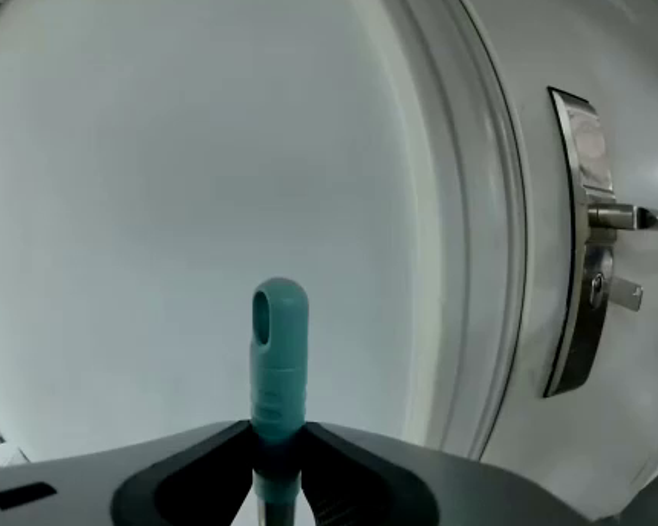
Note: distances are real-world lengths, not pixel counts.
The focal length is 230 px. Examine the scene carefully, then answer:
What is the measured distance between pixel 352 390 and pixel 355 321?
75 millimetres

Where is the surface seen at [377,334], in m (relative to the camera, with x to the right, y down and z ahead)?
(0.045, 0.063, 0.205)

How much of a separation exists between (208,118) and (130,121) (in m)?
0.101

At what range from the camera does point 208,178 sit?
18.8 centimetres

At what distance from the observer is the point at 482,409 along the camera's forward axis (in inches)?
8.18

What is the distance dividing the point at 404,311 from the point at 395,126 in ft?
0.509

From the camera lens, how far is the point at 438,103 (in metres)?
0.155

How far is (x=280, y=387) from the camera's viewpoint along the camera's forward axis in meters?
0.084

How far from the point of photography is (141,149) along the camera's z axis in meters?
0.182

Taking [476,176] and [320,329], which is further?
[320,329]

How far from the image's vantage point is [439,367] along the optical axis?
0.598ft

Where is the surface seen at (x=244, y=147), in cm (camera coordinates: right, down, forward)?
(-7.0, -10.3, 18.5)

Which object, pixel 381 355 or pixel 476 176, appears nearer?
pixel 476 176

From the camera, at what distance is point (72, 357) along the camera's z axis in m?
0.189

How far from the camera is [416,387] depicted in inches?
8.12

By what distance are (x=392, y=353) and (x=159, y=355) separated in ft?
0.818

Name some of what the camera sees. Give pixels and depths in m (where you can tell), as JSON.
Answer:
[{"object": "white door", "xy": [651, 90]}, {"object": "teal grip", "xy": [280, 350], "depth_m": 0.085}, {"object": "white wall", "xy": [192, 182], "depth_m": 0.188}, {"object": "metal lever handle", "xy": [612, 220]}]
